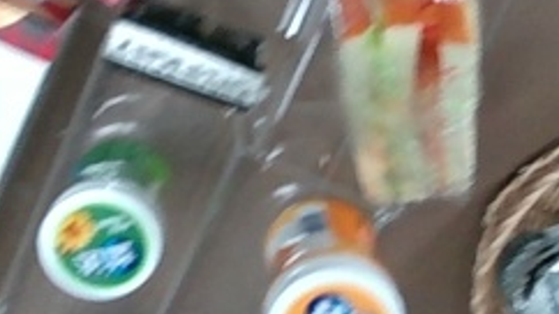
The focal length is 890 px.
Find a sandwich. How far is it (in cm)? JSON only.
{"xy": [414, 38], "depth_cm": 29.8}
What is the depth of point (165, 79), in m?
0.41
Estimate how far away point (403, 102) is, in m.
0.33
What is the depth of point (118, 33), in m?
0.41
